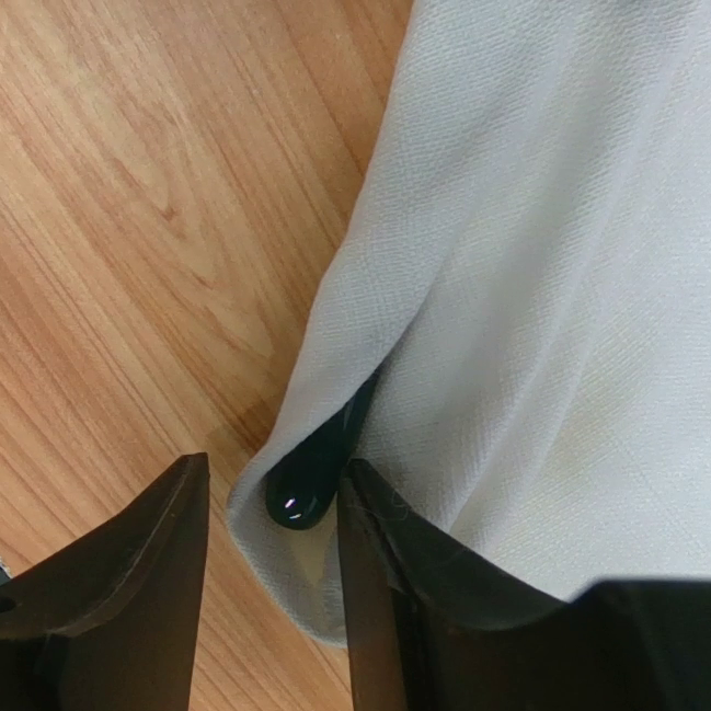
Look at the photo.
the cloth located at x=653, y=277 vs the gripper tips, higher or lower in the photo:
higher
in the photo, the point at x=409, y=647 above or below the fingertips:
below
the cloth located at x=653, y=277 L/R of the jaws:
right
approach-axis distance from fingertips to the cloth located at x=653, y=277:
2.9 centimeters
